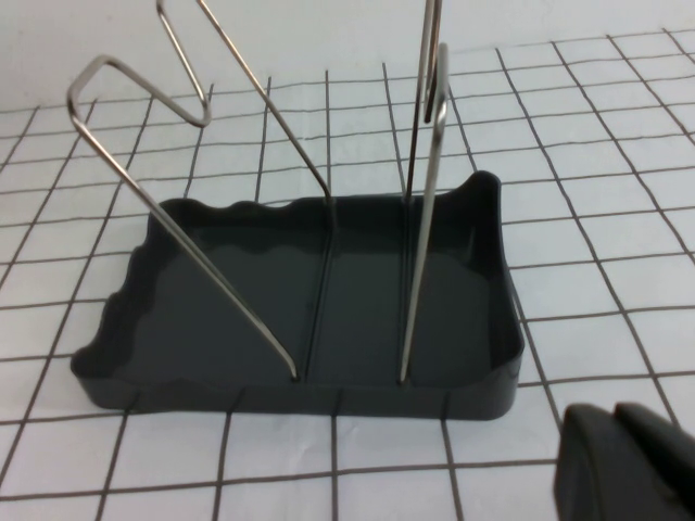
Query: What's the range from the camera to point <624, 155> (centimetres)? Answer in JSON.
Result: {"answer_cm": 45.7}
Query: please estimate depth for point <657, 32>
[centimetres] Answer in JSON.
Result: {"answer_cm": 58.8}
Query: Next: point <620, 81> or point <140, 361>, which is closer to the camera? Answer in JSON.
Result: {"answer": "point <140, 361>"}
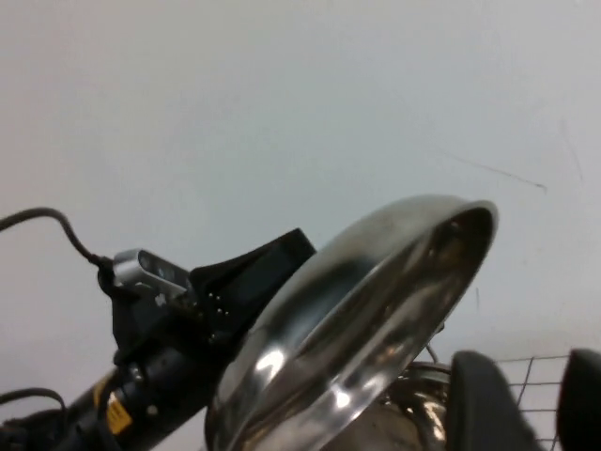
Query: What's the range from the camera to point <111, 172> (centimetres)? Answer in JSON.
Result: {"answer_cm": 71.0}
Query: please estimate depth for point <151, 242>
[centimetres] Answer in JSON.
Result: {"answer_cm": 74.3}
Query: Next: point <467, 322> or point <481, 390>, which is closer to the camera? Answer in JSON.
Result: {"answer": "point <481, 390>"}
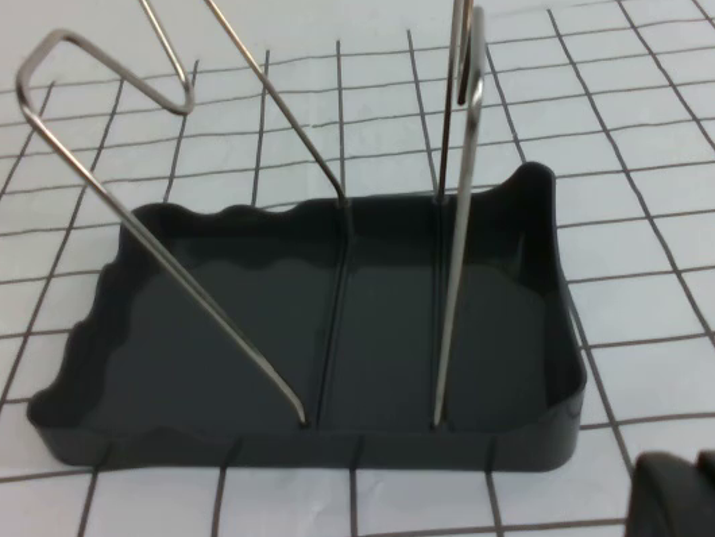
Query: What's the range from the camera to point <304, 154> (centimetres)? Answer in JSON.
Result: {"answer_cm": 47.9}
Query: please estimate depth for point <66, 217>
[centimetres] Answer in JSON.
Result: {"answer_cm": 44.7}
Query: Next: point <76, 27> or point <248, 408>, which is closer to the camera? Answer in JSON.
Result: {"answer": "point <248, 408>"}
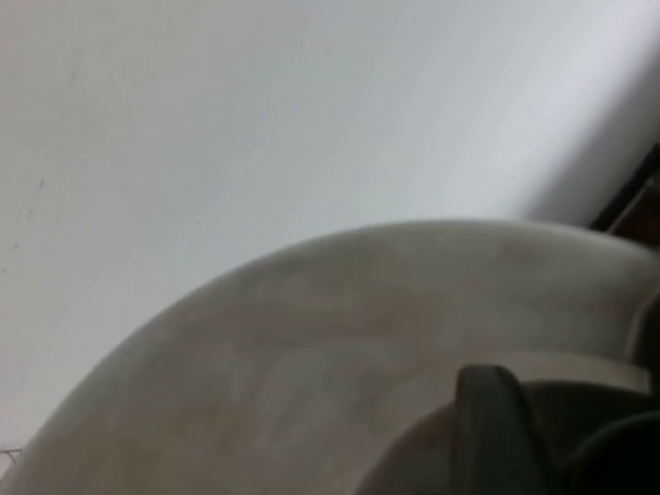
Query: What's the range from the camera to point <111, 54> (centimetres)? Answer in JSON.
Result: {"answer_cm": 35.7}
Query: please estimate depth for point <433, 54>
[centimetres] Answer in JSON.
Result: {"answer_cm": 53.0}
Query: Next: point <99, 22> or point <212, 147>, which is closer to the camera? Answer in JSON.
Result: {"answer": "point <99, 22>"}
